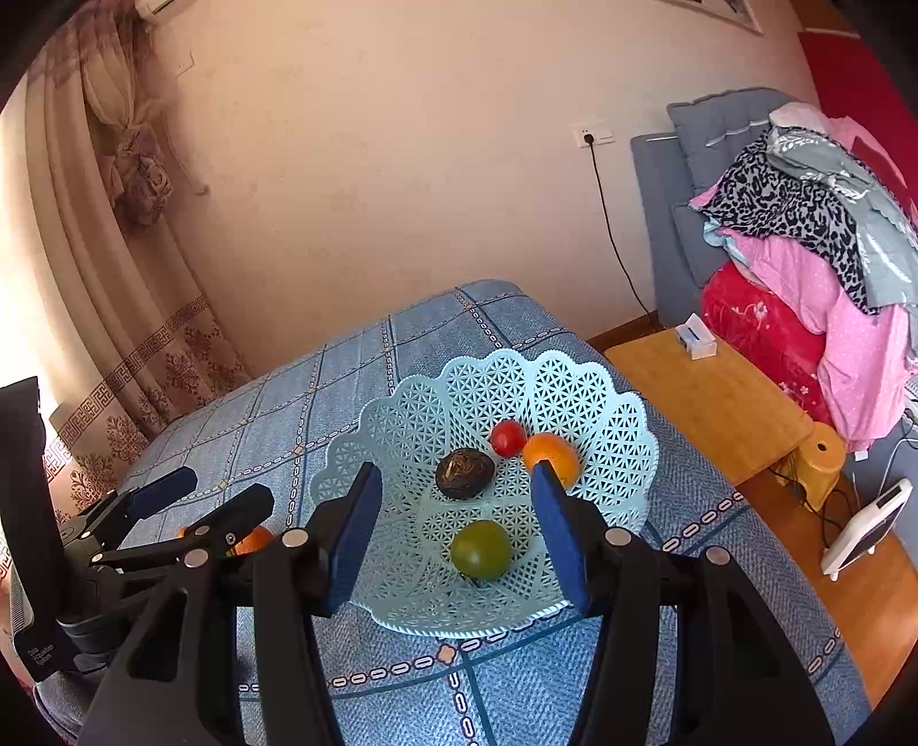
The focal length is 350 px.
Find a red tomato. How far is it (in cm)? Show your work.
Pixel: (508, 436)
Opposite edges: (499, 454), (517, 421)
Apparent size = √((517 - 499)² + (454 - 421)²) = 38 px
Real size ≈ 2.7 cm
Depth = focal length · real size / apparent size = 350 · 2.7 / 38 = 24.9 cm
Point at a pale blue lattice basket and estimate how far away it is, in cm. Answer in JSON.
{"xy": [409, 586], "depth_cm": 17.9}
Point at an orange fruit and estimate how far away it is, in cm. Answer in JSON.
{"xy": [546, 446], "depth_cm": 21.3}
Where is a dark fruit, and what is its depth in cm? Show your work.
Pixel: (466, 470)
Opposite edges: (441, 491), (486, 454)
Apparent size = √((486 - 441)² + (491 - 454)²) = 58 px
Real size ≈ 4.0 cm
Depth = focal length · real size / apparent size = 350 · 4.0 / 58 = 24.1 cm
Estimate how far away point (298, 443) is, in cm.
37.8
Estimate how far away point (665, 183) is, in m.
1.052
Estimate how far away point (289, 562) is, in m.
0.067
